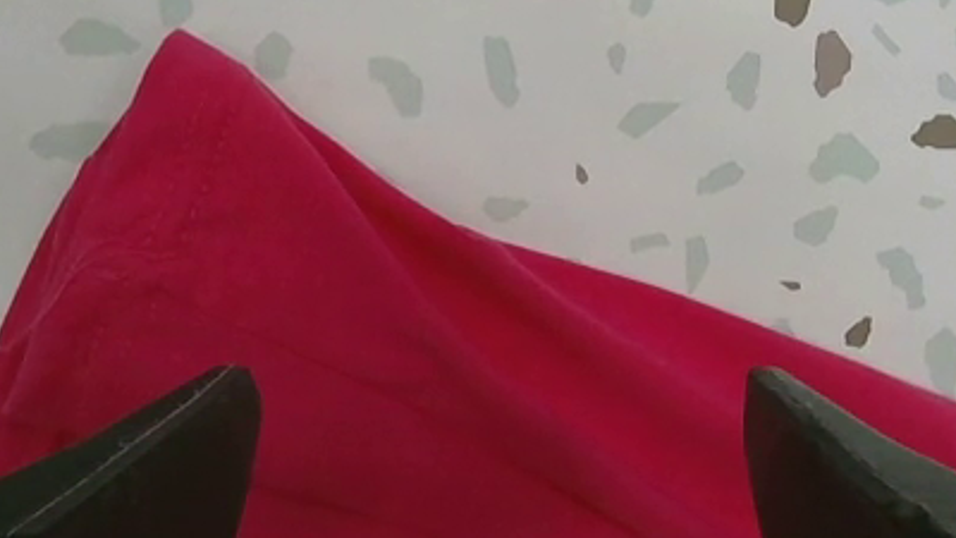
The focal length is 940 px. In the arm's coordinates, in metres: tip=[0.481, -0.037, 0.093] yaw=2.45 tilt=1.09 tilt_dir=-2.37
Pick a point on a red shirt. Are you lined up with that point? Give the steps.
Red shirt: pixel (486, 491)
Where the gripper would land, going straight down: (443, 411)
Gap right in the picture ~ 0.011 m
Gap up in the picture ~ -0.018 m
Picture right, in the arm's axes = (cos(yaw), sin(yaw)) = (cos(2.45), sin(2.45)) = (-0.770, 0.638)
Picture up, in the arm's axes = (-sin(yaw), cos(yaw)) = (-0.638, -0.770)
Move = gap right * picture right + gap up * picture up = 0.011 * (-0.770, 0.638) + (-0.018) * (-0.638, -0.770) = (0.003, 0.021) m
New position = tip + move = (0.481, -0.037) + (0.003, 0.021) = (0.484, -0.016) m
Distance to move = sqrt(0.003**2 + 0.021**2) = 0.021 m
Lined up (within 0.02 m)? 0.021 >= 0.02, so no
